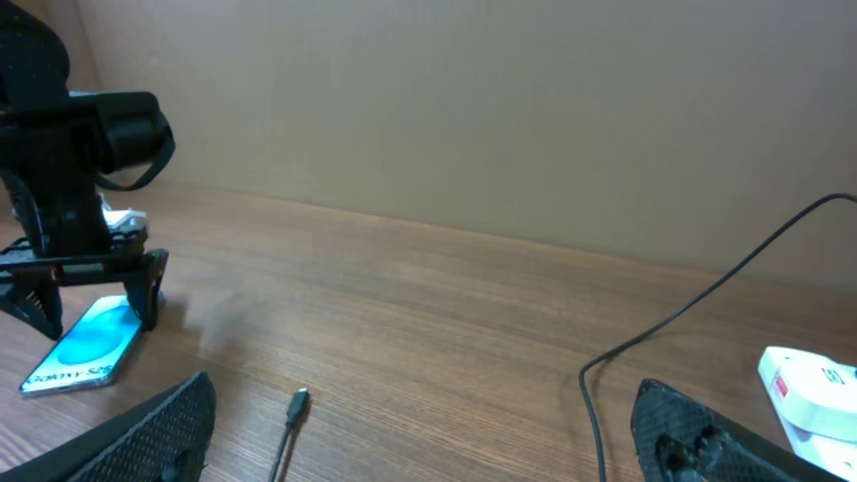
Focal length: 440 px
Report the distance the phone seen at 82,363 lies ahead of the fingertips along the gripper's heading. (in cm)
Approx. 21.9 centimetres
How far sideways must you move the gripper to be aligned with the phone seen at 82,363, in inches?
Left: 11.7 inches
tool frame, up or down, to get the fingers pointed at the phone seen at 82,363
Down
